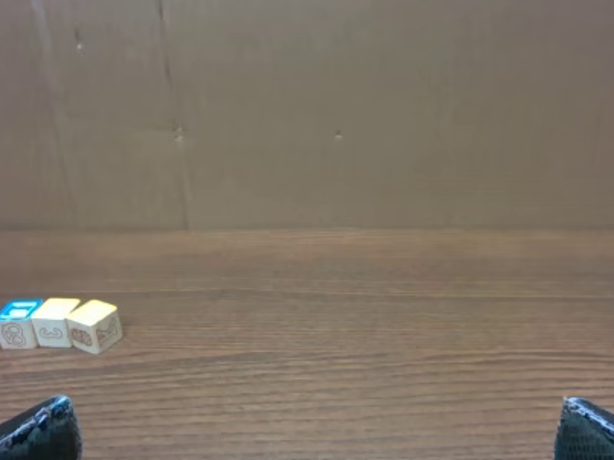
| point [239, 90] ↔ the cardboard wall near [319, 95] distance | 9.0 cm |
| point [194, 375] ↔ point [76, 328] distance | 10.8 cm |
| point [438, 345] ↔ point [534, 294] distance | 13.4 cm |
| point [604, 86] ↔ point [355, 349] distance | 41.3 cm |
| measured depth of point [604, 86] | 54.4 cm |
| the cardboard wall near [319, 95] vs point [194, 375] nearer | point [194, 375] |
